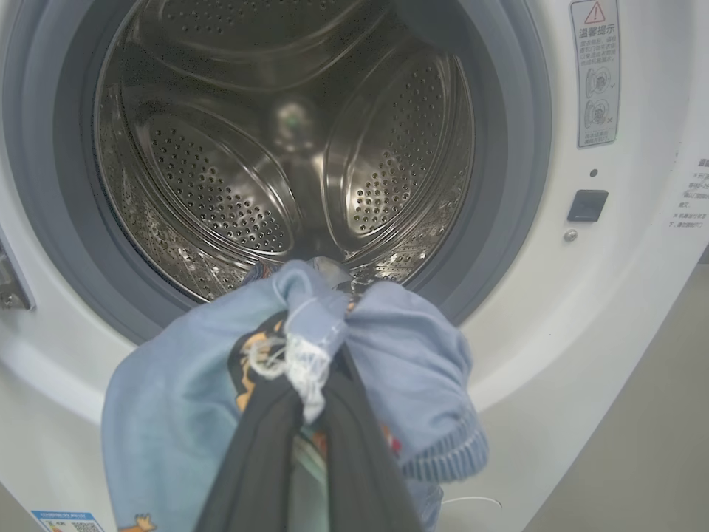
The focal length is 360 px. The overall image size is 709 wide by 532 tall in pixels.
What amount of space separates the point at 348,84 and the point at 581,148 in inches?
12.69

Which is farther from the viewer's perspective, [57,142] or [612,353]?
[612,353]

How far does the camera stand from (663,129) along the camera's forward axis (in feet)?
0.74

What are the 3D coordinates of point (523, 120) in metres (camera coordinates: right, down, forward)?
(0.099, -0.085, 0.218)

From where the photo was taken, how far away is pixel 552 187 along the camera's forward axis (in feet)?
0.81

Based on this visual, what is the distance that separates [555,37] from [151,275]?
32.6cm

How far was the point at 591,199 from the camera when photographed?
0.26 m

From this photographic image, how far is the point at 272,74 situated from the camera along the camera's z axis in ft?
1.44

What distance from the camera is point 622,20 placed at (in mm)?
197

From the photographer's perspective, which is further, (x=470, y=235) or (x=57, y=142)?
(x=470, y=235)

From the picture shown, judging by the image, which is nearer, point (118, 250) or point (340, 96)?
point (118, 250)

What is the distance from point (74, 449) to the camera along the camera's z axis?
283 mm

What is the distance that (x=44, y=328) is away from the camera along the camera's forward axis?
24.0 centimetres

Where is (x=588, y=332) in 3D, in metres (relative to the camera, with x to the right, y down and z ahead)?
(0.179, 0.051, 0.294)

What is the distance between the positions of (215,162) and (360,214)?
235 mm

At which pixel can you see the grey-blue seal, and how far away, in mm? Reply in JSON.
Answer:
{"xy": [60, 244], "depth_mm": 211}

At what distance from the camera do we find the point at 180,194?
0.53 meters

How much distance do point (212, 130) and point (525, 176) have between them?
405 millimetres

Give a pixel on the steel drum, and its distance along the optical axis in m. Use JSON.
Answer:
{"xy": [289, 148], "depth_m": 0.499}
